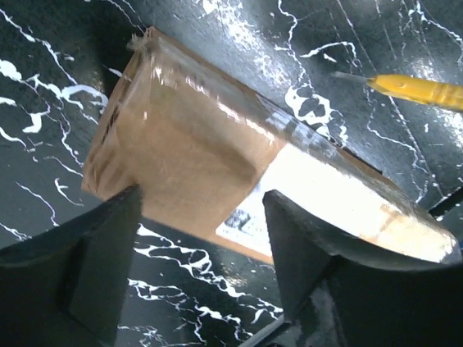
1. Could you tell me how far to the left or right the yellow utility knife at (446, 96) is from the fingers?
3.7 inches right
2. How much does the wrist need to advance for the fingertips to be even with the yellow utility knife?
0.6 inches
